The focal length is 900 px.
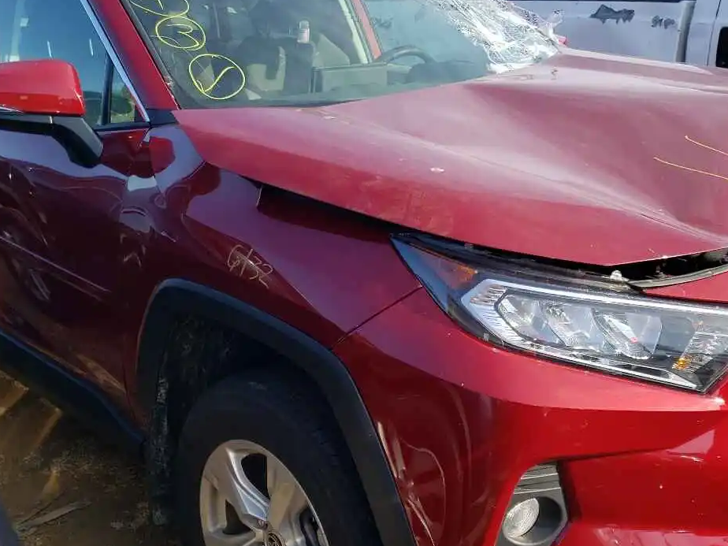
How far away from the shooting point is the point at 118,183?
7.31ft

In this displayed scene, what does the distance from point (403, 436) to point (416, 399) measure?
8 cm

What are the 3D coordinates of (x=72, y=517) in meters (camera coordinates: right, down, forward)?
(-0.94, 0.79, 2.92)

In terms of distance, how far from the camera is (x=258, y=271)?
1811 millimetres

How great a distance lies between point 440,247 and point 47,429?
2.43 metres

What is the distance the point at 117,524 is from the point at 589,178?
192 cm

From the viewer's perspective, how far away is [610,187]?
5.71 feet

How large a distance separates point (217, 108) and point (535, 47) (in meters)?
1.26

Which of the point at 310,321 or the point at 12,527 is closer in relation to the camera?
the point at 12,527

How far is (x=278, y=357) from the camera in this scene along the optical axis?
1.94 meters

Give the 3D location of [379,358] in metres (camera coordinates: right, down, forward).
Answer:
(0.03, 0.15, 1.58)

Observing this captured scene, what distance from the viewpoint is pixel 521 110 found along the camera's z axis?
2164 millimetres

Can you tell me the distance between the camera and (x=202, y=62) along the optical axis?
2.33 metres

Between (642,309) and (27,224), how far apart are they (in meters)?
1.81

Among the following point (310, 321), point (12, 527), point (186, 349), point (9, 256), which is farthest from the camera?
point (9, 256)

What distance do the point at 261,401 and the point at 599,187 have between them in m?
0.80

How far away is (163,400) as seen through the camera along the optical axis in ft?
7.44

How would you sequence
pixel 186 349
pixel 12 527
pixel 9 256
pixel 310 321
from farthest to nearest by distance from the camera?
pixel 9 256 → pixel 186 349 → pixel 310 321 → pixel 12 527

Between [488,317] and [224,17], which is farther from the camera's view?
[224,17]

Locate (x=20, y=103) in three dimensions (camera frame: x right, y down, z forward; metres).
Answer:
(-0.81, -0.40, 2.17)

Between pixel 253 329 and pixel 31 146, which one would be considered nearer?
pixel 253 329

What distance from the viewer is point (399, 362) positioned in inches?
61.1

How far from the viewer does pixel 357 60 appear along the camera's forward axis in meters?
2.59
